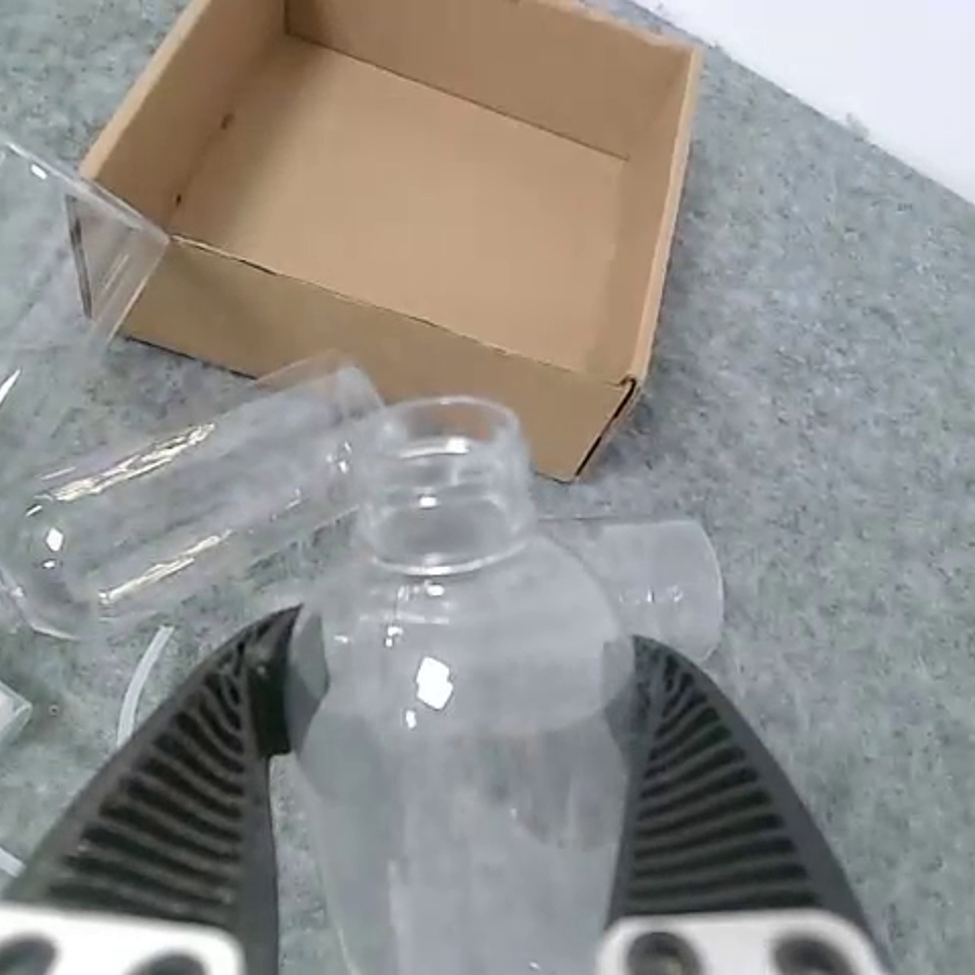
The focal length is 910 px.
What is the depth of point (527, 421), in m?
0.27
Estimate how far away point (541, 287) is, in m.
0.33
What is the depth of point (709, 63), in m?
0.43
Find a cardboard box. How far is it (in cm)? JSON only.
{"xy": [372, 336], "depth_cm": 24.8}
